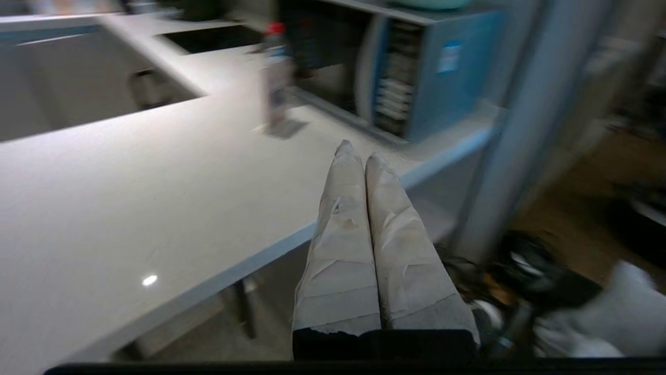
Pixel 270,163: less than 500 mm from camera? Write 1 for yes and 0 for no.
0

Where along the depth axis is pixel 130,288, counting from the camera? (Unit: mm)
436 mm.

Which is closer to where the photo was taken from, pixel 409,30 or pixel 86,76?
Pixel 409,30.

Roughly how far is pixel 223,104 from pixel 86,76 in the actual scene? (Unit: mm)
1158 mm.

